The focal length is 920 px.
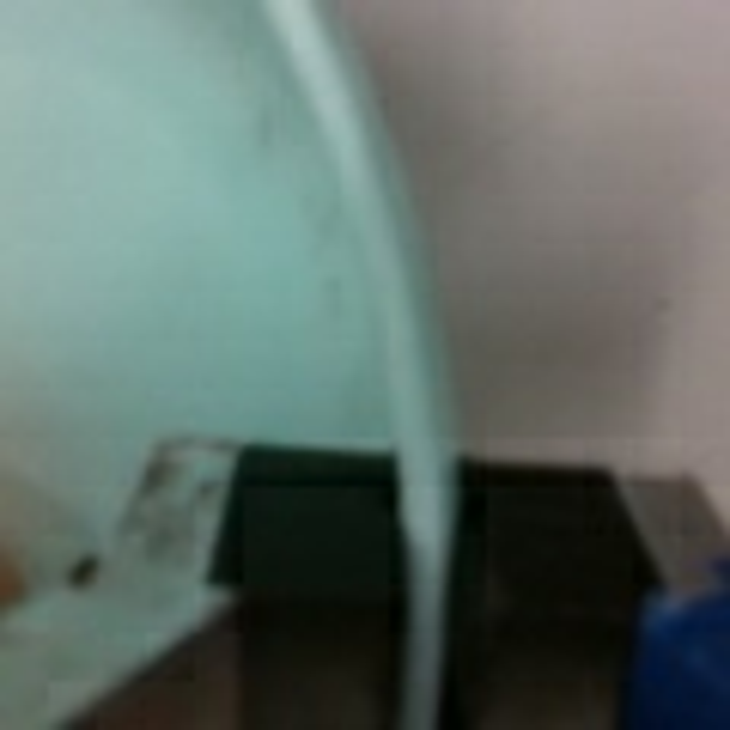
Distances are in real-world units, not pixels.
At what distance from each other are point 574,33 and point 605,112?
0.013m

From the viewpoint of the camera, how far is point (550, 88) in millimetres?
151

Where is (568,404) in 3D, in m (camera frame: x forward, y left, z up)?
(0.164, -0.031, -0.002)

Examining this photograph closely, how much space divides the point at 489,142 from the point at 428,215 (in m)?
0.016

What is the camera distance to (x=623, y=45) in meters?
0.150

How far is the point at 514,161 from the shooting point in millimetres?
154

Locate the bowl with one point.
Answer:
(155, 228)

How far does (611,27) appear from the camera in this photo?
0.490 feet

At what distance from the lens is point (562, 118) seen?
0.152 metres

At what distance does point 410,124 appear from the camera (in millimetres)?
154

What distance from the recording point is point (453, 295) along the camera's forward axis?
160 millimetres

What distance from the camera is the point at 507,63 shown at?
5.94 inches

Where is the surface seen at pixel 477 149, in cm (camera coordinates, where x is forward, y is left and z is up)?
(15.4, -1.4, 4.1)

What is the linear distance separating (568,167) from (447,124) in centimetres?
2.1

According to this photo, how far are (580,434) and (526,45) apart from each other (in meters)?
0.066
